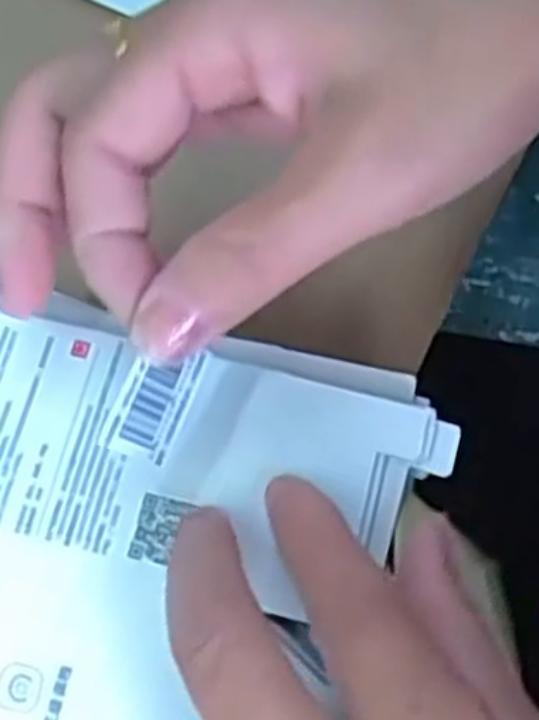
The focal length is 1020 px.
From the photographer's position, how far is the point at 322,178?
21.6cm

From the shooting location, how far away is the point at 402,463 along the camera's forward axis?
10.75 inches

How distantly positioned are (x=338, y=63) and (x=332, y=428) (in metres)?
0.101

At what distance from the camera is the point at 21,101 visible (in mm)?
245

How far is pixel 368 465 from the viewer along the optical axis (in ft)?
0.896

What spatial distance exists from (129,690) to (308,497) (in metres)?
0.064

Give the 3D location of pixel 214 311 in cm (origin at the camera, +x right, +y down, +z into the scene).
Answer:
(-1.2, -1.1, 22.8)

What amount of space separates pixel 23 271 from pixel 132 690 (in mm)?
105

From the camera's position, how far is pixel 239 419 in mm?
275

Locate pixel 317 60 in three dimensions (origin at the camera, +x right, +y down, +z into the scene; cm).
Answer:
(1.0, -6.5, 21.7)

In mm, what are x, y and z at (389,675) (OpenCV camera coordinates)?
(23, 60, 201)

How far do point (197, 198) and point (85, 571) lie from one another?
0.352 ft

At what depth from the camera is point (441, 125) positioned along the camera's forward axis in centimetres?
21.8

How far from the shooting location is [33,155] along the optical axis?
24.8 cm

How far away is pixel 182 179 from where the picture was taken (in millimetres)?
293

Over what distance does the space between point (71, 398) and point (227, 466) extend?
0.045m

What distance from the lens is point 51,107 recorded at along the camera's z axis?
9.69 inches
